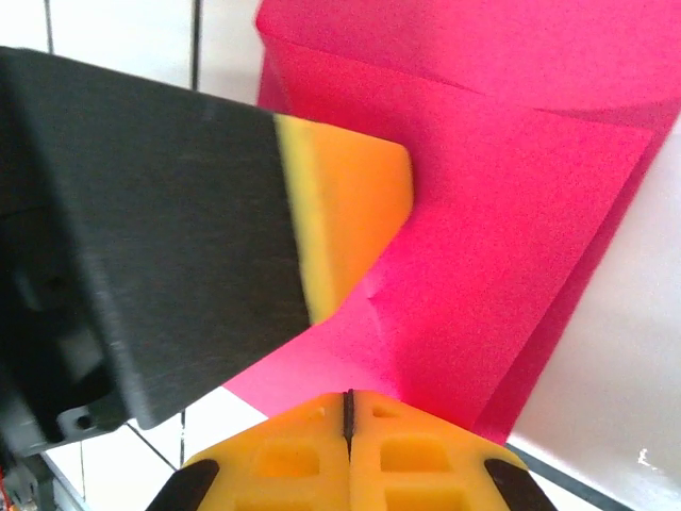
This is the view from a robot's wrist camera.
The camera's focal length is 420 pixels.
How much distance separates the camera from pixel column 86, row 195 (cm)?
Close to 5.3 cm.

Depth estimate for pixel column 545, row 301, please. Use cm.
8.5 cm.

How far is pixel column 629, row 429 from me, looking through this camera (cm)?
Maybe 8.2 cm.

Tell me if pixel column 400, row 345 is nearer to the camera than 20 cm. Reply YES or NO.
YES

what depth is pixel column 618, row 277 at
Use cm.
I'd say 7.8 cm.

